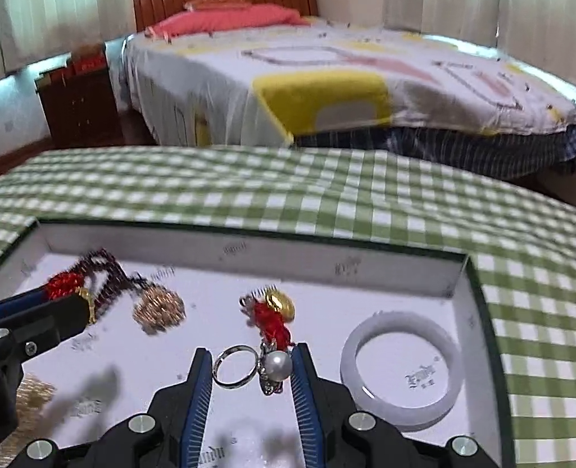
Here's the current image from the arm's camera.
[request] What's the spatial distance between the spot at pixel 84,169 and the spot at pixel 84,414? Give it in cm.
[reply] Estimated: 32.6 centimetres.
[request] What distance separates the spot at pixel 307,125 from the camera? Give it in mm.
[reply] That's 457 millimetres.
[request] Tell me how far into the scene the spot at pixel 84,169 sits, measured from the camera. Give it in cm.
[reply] 37.0 centimetres or so.
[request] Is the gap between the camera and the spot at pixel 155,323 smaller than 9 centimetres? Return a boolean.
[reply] false
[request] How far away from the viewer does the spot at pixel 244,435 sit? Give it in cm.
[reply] The spot at pixel 244,435 sits about 14.0 centimetres away.
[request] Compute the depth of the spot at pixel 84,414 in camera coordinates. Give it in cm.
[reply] The spot at pixel 84,414 sits about 13.9 centimetres away.
